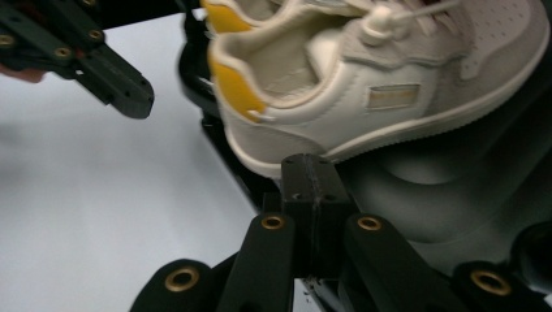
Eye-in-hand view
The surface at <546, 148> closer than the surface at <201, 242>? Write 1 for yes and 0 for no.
1

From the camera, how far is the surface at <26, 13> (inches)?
6.1

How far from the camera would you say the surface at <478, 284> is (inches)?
2.1

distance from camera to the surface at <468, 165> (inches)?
5.5

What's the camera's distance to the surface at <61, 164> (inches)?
11.4

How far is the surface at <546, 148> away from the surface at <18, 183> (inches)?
16.0

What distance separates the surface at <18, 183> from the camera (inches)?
10.8

